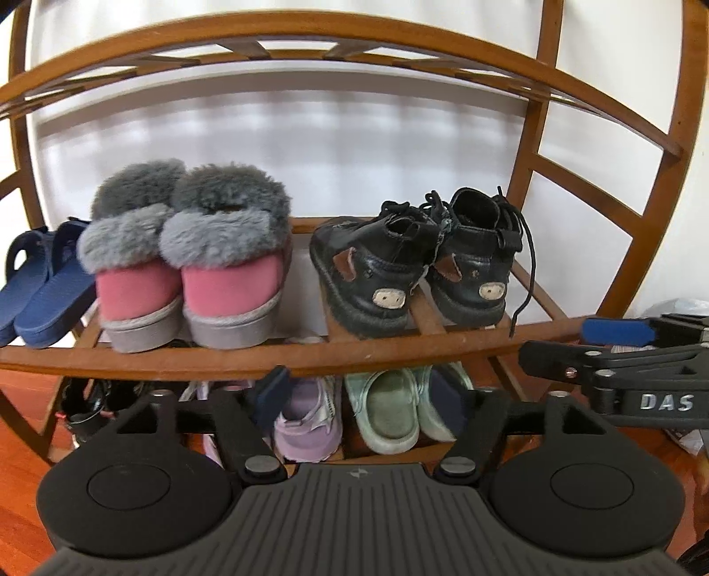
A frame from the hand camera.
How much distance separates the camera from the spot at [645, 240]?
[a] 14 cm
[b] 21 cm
b
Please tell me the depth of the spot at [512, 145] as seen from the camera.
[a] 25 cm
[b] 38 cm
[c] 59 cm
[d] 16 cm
b
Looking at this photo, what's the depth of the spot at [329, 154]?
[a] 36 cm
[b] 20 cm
a
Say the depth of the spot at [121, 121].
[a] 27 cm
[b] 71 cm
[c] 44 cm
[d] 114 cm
a
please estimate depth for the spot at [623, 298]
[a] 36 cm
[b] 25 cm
b
